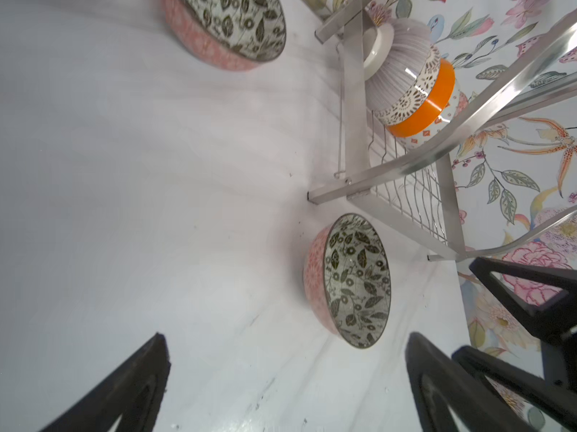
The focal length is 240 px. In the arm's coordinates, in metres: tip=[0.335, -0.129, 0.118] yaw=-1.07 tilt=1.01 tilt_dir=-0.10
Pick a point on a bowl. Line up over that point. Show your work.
Bowl: at (346, 266)
Spot straight below the gripper: (181, 325)
Offset right in the image ≈ 0.181 m
Offset up in the image ≈ 0.049 m
Image right, in the arm's axes = (cos(yaw), sin(yaw)) = (cos(-1.07), sin(-1.07)) = (0.480, -0.877)
Image up, in the arm's axes = (-sin(yaw), cos(yaw)) = (0.877, 0.480)
Move = offset right * image right + offset up * image up = 0.181 * (0.480, -0.877) + 0.049 * (0.877, 0.480) = (0.130, -0.135) m
Target = tip + move = (0.335, -0.129) + (0.130, -0.135) = (0.465, -0.264) m
Distance to move = sqrt(0.130^2 + (-0.135)^2) = 0.187 m
Lined up to begin with (within 0.02 m)? 0.187 >= 0.02, so no
